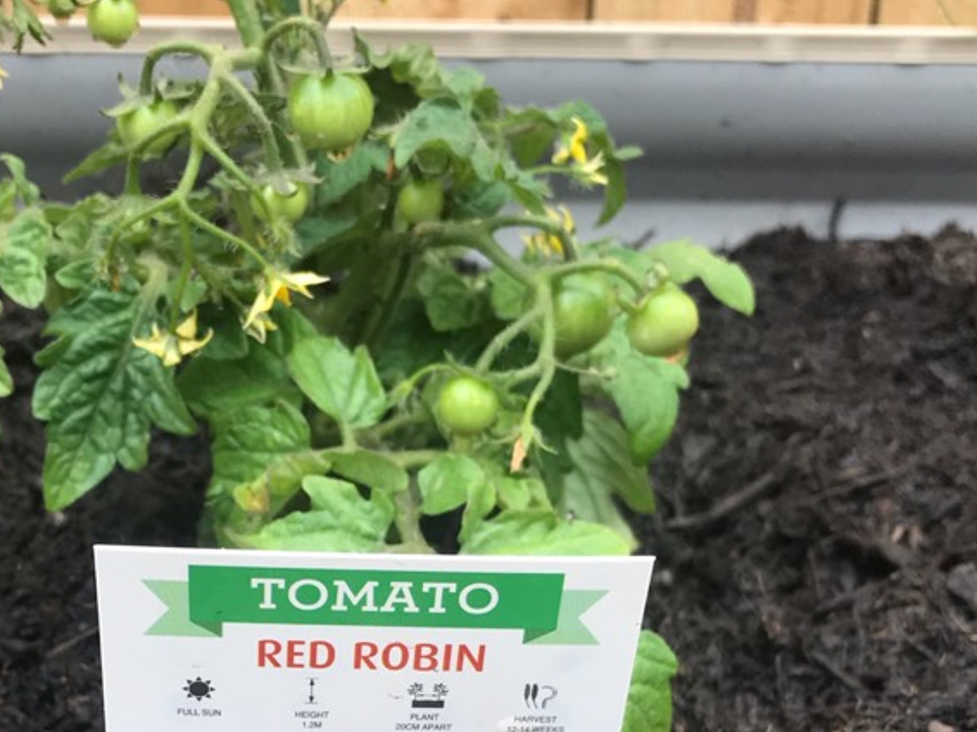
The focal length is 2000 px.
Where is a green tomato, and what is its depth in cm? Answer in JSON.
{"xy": [330, 109], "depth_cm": 31.1}
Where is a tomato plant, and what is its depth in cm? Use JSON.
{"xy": [306, 289], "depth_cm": 32.6}
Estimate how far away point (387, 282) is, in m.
0.38
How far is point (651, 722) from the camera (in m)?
0.33
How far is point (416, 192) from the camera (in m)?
0.34
